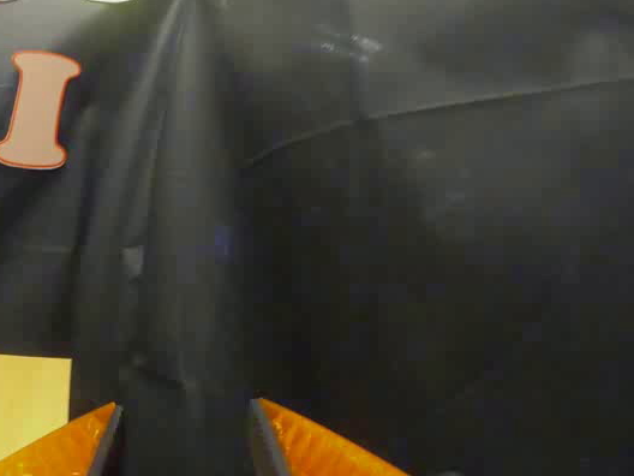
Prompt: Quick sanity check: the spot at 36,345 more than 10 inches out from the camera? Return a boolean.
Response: true

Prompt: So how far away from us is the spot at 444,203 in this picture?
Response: About 13.0 inches from the camera.

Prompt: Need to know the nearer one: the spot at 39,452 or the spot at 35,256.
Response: The spot at 39,452 is nearer.

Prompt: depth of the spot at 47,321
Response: Looks like 18.1 inches.

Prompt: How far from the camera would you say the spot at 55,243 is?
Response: Roughly 18.7 inches.

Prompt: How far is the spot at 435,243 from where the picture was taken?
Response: It's roughly 13.1 inches from the lens.

